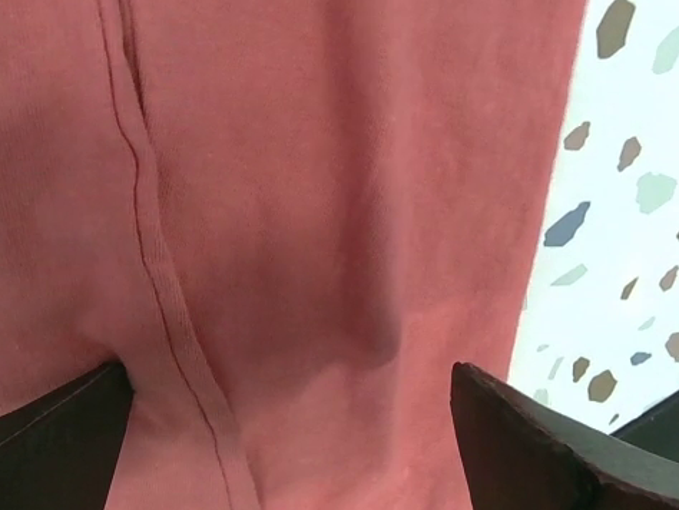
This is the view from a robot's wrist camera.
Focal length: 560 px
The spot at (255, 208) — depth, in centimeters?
It's 13.7 centimeters away.
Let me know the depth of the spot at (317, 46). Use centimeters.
About 12.9 centimeters from the camera.
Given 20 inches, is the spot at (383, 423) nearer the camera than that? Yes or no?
yes
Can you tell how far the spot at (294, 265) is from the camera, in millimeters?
Roughly 147 millimeters.
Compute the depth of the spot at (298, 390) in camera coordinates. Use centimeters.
Roughly 16.1 centimeters from the viewpoint.
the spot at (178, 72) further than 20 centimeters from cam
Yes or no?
no
